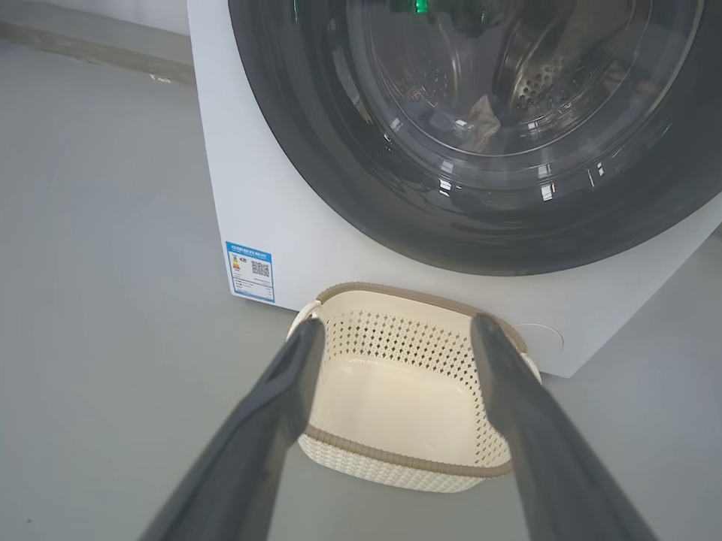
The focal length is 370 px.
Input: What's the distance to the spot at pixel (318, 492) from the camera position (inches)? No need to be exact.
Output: Approximately 17 inches.
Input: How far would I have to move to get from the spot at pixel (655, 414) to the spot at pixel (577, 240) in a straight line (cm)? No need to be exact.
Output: Approximately 44 centimetres.
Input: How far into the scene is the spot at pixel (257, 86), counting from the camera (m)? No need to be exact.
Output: Approximately 0.33 metres.
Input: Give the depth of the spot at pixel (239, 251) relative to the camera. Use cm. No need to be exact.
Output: Approximately 53 centimetres.
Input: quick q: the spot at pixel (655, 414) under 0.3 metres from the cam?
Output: No.
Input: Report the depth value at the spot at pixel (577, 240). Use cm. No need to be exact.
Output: Approximately 34 centimetres.
